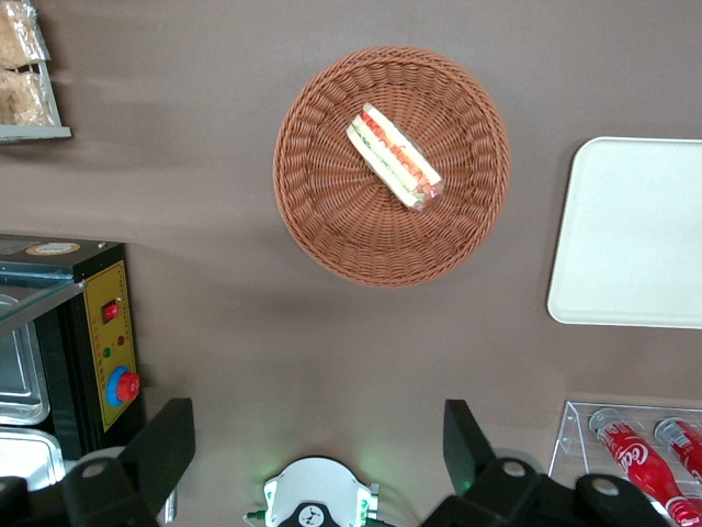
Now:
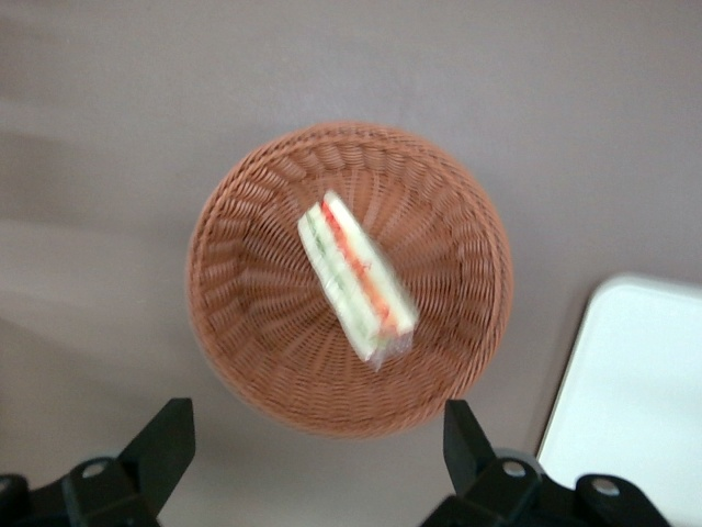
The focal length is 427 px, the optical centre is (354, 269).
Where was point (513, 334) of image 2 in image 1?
[518, 194]
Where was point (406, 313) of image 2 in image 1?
[434, 171]
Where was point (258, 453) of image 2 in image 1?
[339, 318]
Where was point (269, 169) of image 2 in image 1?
[321, 94]
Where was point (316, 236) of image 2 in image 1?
[362, 136]
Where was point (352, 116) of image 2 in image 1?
[373, 45]
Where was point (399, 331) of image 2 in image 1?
[432, 184]
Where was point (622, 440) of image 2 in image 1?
[613, 265]
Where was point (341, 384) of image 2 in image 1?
[394, 252]
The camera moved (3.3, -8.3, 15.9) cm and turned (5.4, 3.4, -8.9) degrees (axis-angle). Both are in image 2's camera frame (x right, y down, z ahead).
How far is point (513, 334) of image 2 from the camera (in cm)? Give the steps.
Match in image 1: (518, 194)
Lens distortion: small
With the camera's turn undone = (518, 194) rotated by (-5.4, -3.4, 8.9) degrees = (494, 259)
Shift in y = 259 - 334 = -75 px
Pixels from centre = 259 - 269 = -10 px
Depth = (focal length * move down - pixels from centre * move ahead) / shift = (427 * (-8.3) - (-10) * 15.9) / (-75) = (-3544.1 - (-159)) / (-75) = -3385.1 / (-75) = 45.1 cm
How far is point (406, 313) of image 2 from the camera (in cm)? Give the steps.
Match in image 1: (434, 171)
Lens distortion: small
With the camera's turn undone = (434, 171) rotated by (-5.4, -3.4, 8.9) degrees = (418, 224)
Shift in y = 224 - 313 = -89 px
Pixels from centre = 224 - 269 = -45 px
Depth = (focal length * move down - pixels from centre * move ahead) / shift = (427 * (-8.3) - (-45) * 15.9) / (-89) = (-3544.1 - (-715.5)) / (-89) = -2828.6 / (-89) = 31.8 cm
